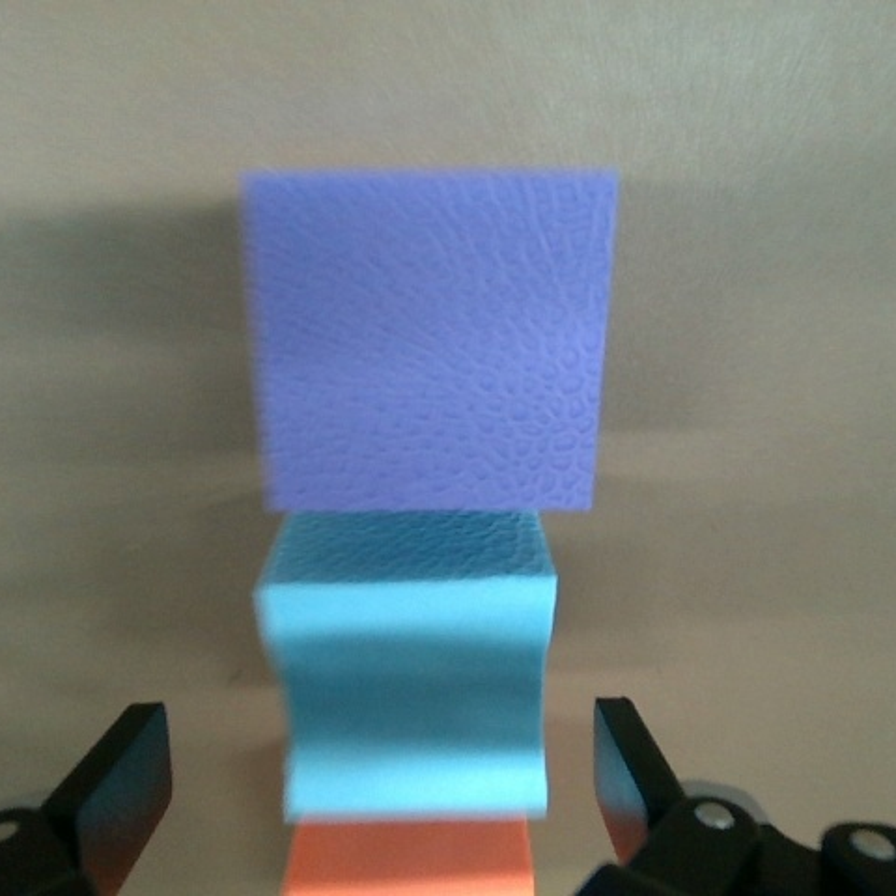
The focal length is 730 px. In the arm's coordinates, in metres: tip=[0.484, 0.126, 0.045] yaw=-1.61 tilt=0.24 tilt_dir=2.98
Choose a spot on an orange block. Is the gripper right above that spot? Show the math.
Orange block: at (348, 857)
Where the gripper would land: (382, 713)
Offset right in the image ≈ -0.012 m
Offset up in the image ≈ -0.052 m
Image right, in the arm's axes = (cos(yaw), sin(yaw)) = (cos(-1.61), sin(-1.61)) = (-0.039, -0.999)
Image up, in the arm's axes = (-sin(yaw), cos(yaw)) = (0.999, -0.039)
Move = offset right × image right + offset up × image up = -0.012 × (-0.039, -0.999) + (-0.052) × (0.999, -0.039) = (-0.051, 0.014) m
Goal = tip + move = (0.484, 0.126) + (-0.051, 0.014) = (0.433, 0.140) m
Length of the move = √((-0.051)² + 0.014²) = 0.053 m
Lined up (within 0.02 m)? 0.053 ≥ 0.02, so no
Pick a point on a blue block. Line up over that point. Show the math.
Blue block: at (407, 624)
Where the gripper would land: (382, 713)
Offset right in the image ≈ 0.007 m
Offset up in the image ≈ 0.031 m
Image right, in the arm's axes = (cos(yaw), sin(yaw)) = (cos(-1.61), sin(-1.61)) = (-0.039, -0.999)
Image up, in the arm's axes = (-sin(yaw), cos(yaw)) = (0.999, -0.039)
Move = offset right × image right + offset up × image up = 0.007 × (-0.039, -0.999) + 0.031 × (0.999, -0.039) = (0.031, -0.008) m
Goal = tip + move = (0.484, 0.126) + (0.031, -0.008) = (0.515, 0.118) m
Length of the move = √(0.031² + (-0.008)²) = 0.032 m
Already lined up (within 0.02 m)? 0.032 ≥ 0.02, so no
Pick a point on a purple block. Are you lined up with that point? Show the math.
Purple block: at (432, 307)
Where the gripper would land: (382, 713)
Offset right in the image ≈ 0.012 m
Offset up in the image ≈ 0.094 m
Image right, in the arm's axes = (cos(yaw), sin(yaw)) = (cos(-1.61), sin(-1.61)) = (-0.039, -0.999)
Image up, in the arm's axes = (-sin(yaw), cos(yaw)) = (0.999, -0.039)
Move = offset right × image right + offset up × image up = 0.012 × (-0.039, -0.999) + 0.094 × (0.999, -0.039) = (0.093, -0.016) m
Goal = tip + move = (0.484, 0.126) + (0.093, -0.016) = (0.577, 0.110) m
Length of the move = √(0.093² + (-0.016)²) = 0.094 m
Lined up (within 0.02 m)? 0.094 ≥ 0.02, so no
